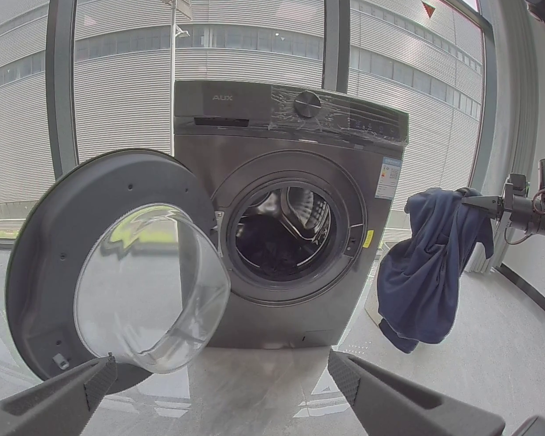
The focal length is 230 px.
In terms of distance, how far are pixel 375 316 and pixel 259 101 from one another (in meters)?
1.013

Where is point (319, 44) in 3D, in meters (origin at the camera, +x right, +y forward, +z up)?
(0.300, 1.118, 0.943)

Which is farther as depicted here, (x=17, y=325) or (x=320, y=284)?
(x=320, y=284)

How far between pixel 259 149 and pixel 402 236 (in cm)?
161.1

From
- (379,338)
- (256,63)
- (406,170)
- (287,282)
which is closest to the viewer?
(287,282)

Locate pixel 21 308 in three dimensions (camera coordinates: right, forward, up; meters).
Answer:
(-0.276, 0.143, -0.097)

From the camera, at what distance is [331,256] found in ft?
2.187

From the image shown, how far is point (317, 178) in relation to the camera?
57.7cm

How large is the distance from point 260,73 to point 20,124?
4.802 ft

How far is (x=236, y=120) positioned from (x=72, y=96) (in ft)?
3.925

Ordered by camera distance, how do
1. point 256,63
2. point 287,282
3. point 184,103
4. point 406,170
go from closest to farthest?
point 184,103 → point 287,282 → point 256,63 → point 406,170

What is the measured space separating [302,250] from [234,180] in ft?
1.231

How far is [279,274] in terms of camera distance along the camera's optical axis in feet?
2.307

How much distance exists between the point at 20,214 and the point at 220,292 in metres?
1.747

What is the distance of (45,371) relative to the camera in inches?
6.05

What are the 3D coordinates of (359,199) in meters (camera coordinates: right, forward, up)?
(0.231, 0.614, 0.051)

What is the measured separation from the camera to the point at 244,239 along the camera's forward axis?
0.782 meters

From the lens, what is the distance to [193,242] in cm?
39.1

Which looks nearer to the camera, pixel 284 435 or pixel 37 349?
pixel 37 349

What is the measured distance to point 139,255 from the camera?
29.5cm

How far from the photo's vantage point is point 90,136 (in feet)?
3.324

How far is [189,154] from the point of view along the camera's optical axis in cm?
49.2
